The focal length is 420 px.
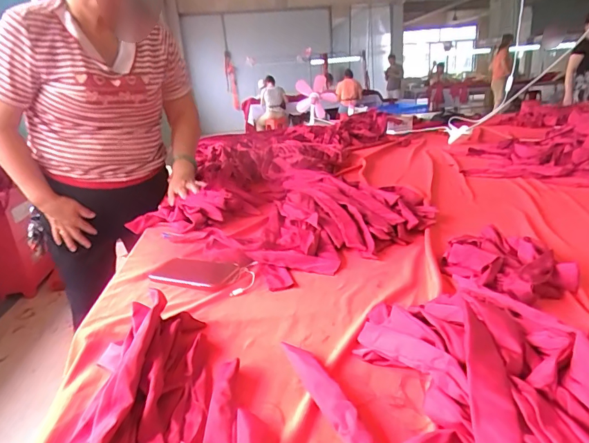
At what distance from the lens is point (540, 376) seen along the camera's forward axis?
14.75 inches

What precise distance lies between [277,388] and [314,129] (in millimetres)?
2342

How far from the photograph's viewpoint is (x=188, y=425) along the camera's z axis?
1.383ft

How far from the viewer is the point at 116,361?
518 mm

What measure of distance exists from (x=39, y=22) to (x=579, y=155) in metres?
1.707

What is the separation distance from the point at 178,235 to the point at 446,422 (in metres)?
0.738

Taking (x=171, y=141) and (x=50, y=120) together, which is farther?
(x=171, y=141)

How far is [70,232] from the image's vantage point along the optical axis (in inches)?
48.96

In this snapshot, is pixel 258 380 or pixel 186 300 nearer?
pixel 258 380

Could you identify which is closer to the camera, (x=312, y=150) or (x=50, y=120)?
(x=50, y=120)

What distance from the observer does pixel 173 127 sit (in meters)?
1.372

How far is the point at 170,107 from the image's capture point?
1353mm

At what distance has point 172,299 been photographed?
0.680 meters

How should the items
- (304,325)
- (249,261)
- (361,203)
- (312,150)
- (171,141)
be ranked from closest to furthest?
(304,325) → (249,261) → (361,203) → (171,141) → (312,150)

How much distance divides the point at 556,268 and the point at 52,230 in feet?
4.123

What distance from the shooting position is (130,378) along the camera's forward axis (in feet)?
1.463

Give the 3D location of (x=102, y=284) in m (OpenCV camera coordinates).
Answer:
(-0.648, 0.211, 1.413)

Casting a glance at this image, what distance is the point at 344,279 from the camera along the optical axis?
2.358 ft

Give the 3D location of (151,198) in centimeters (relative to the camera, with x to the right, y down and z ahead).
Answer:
(-49.5, -8.0, 144.4)

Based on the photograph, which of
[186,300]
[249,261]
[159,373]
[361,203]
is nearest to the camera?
[159,373]

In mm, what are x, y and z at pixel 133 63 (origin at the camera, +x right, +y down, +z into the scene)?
(-447, -439, 1163)

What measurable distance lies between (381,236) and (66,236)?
3.075 feet

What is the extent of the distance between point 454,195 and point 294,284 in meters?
0.746
